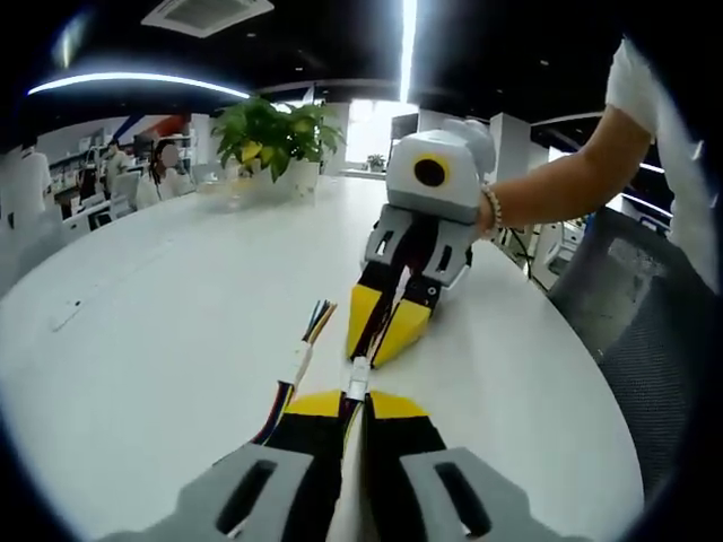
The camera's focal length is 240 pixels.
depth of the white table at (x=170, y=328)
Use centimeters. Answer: approx. 15.0 cm
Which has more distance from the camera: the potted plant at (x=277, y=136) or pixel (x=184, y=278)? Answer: the potted plant at (x=277, y=136)
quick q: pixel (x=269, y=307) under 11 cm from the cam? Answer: no
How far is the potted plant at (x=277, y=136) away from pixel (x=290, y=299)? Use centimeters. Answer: approx. 50.2 cm
